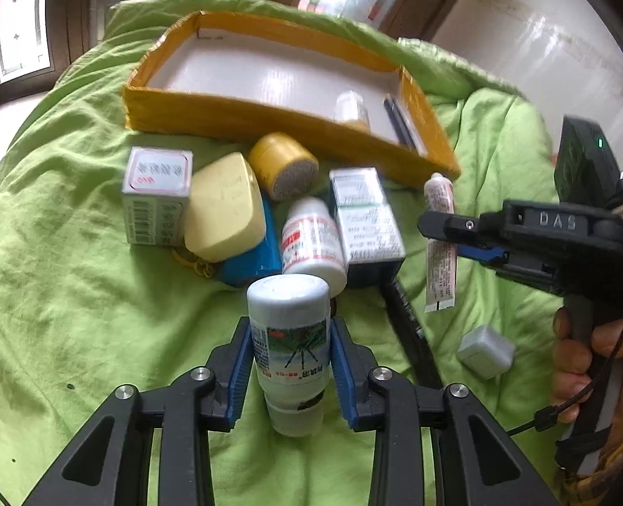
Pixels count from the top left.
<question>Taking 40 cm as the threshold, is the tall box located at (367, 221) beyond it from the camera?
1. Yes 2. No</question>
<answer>2</answer>
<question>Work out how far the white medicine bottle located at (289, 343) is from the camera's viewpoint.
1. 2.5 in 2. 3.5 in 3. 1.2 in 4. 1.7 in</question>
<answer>2</answer>
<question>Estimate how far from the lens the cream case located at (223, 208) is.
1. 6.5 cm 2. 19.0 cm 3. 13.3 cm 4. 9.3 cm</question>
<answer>3</answer>
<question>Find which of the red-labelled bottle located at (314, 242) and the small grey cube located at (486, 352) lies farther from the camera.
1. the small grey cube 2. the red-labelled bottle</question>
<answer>1</answer>
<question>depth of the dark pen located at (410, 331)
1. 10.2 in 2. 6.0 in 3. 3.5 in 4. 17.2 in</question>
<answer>2</answer>
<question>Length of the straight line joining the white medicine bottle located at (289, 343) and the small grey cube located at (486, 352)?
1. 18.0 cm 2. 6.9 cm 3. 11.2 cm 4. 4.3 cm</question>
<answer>1</answer>
